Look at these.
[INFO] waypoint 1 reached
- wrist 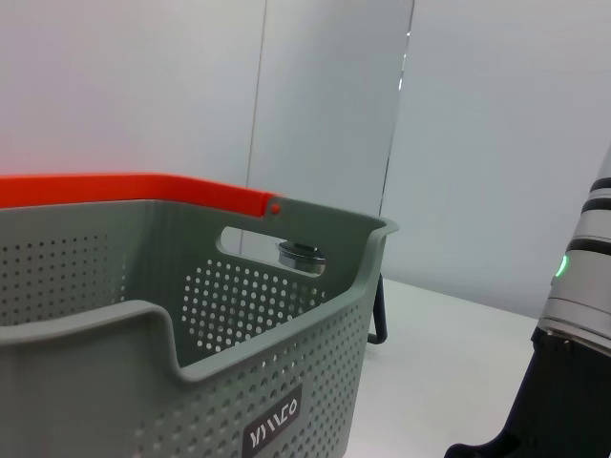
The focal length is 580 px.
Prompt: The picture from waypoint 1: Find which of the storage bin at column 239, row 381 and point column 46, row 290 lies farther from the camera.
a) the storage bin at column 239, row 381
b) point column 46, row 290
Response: b

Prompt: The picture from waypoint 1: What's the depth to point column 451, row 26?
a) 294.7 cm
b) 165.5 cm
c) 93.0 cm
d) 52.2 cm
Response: c

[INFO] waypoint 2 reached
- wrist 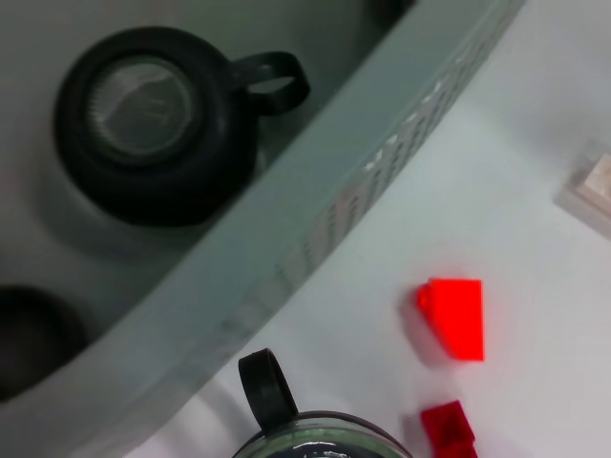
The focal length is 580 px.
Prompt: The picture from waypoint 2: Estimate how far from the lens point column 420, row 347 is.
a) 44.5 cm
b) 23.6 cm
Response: b

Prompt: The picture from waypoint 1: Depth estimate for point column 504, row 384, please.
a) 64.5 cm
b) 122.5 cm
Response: a

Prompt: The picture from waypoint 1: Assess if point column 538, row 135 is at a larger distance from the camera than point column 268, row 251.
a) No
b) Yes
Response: b

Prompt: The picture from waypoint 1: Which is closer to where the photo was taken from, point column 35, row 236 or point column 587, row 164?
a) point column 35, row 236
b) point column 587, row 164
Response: a

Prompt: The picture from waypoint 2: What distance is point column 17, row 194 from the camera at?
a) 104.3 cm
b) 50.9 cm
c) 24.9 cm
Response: c

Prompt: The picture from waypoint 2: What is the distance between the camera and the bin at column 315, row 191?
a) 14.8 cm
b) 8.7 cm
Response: b

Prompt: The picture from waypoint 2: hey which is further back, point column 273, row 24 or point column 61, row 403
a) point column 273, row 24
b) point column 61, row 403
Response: a

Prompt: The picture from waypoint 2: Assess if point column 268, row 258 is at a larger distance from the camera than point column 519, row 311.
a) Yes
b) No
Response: b

